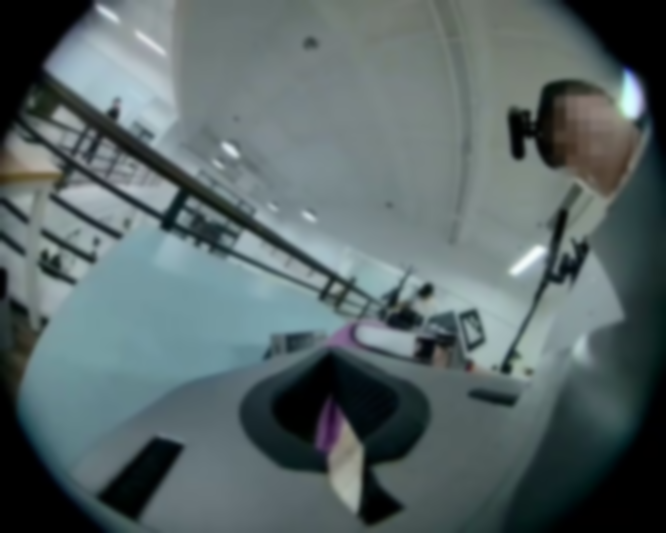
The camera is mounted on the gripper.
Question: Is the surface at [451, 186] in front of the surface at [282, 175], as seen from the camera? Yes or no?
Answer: Yes.

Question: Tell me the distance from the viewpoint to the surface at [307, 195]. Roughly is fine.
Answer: 5.2m.

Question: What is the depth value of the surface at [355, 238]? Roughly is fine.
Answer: 4.9m.

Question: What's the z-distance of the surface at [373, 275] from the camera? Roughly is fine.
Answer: 5.2m.

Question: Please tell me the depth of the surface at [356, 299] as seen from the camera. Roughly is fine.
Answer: 4.7m.

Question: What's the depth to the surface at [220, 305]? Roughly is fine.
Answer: 0.4m.

